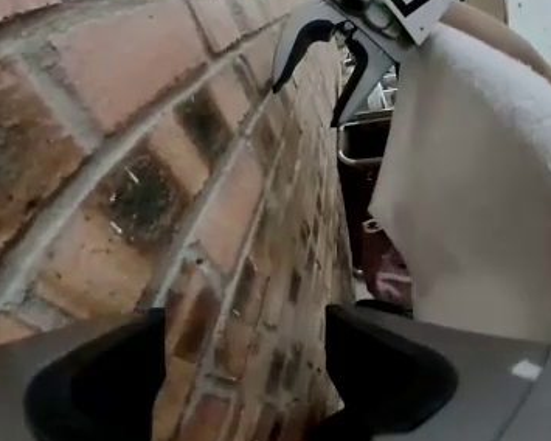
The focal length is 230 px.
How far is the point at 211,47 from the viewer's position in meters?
0.151

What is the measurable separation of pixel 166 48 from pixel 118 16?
0.115 ft

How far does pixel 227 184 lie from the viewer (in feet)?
0.560

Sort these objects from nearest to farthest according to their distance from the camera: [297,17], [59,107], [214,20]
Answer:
1. [59,107]
2. [214,20]
3. [297,17]

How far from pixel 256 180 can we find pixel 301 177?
16.3 centimetres

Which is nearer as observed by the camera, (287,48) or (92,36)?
(92,36)

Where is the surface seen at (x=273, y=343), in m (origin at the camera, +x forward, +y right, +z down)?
(0.240, 0.000, 0.133)

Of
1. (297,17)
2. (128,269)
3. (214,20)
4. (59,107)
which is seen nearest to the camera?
(59,107)

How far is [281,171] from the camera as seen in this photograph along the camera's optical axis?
0.282 meters

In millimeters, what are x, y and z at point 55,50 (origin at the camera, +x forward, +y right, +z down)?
(54, -85, -66)

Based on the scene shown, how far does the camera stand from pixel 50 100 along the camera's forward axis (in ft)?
0.187

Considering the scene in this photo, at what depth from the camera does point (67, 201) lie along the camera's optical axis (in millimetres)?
67

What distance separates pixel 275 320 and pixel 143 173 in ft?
0.678

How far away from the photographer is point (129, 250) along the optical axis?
9.3 cm

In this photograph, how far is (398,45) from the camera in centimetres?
19.2

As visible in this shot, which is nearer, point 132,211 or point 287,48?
point 132,211

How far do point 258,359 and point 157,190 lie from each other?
0.182 metres

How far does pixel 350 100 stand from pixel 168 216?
221 millimetres

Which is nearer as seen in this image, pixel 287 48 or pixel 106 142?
pixel 106 142

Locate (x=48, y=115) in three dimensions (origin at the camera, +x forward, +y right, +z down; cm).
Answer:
(5.7, -8.2, -3.7)

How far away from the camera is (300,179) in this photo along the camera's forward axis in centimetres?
35.5

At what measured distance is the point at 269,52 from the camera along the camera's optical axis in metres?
0.268

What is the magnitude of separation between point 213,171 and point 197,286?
76 millimetres
